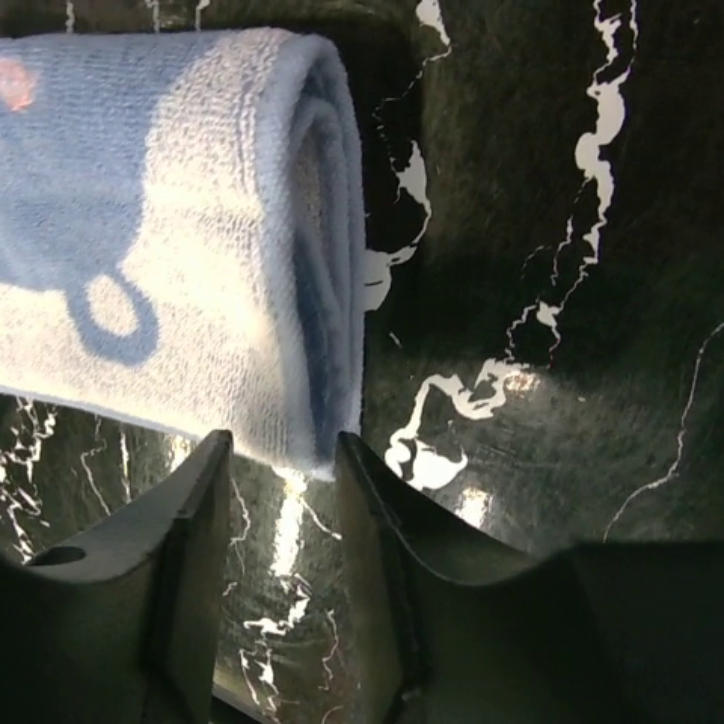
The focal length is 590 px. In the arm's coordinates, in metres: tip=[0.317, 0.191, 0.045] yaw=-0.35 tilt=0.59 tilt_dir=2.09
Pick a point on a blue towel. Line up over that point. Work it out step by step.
Blue towel: at (107, 225)
Spot straight below the gripper: (292, 434)
Offset right in the image: about -0.053 m
Offset up in the image: about 0.049 m
Image right, in the arm's axes = (cos(yaw), sin(yaw)) = (cos(-0.35), sin(-0.35)) = (0.939, -0.343)
Image up, in the arm's axes = (-sin(yaw), cos(yaw)) = (0.343, 0.939)
Move = offset right * image right + offset up * image up = -0.053 * (0.939, -0.343) + 0.049 * (0.343, 0.939) = (-0.033, 0.064) m
Goal = tip + move = (0.317, 0.191) + (-0.033, 0.064) = (0.284, 0.255) m
Length of the move = sqrt((-0.033)^2 + 0.064^2) = 0.072 m
Lined up before moving (within 0.02 m)? 0.072 >= 0.02, so no
